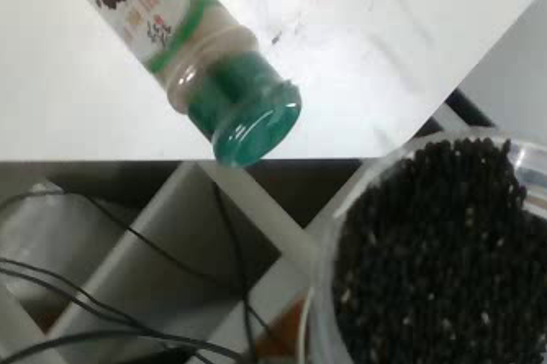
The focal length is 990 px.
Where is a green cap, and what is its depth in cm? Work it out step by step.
Location: (243, 107)
Opposite edges: (206, 74), (276, 143)
Span in pixels = sqrt((276 - 206)^2 + (143 - 74)^2) = 98 px
Actual span ≈ 3.4 cm
Depth = focal length * actual span / span in pixels = 990 * 3.4 / 98 = 34.3 cm
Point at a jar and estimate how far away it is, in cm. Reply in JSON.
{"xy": [203, 58], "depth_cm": 33.3}
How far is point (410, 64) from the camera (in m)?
0.676
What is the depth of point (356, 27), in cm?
57.3
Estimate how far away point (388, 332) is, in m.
0.178
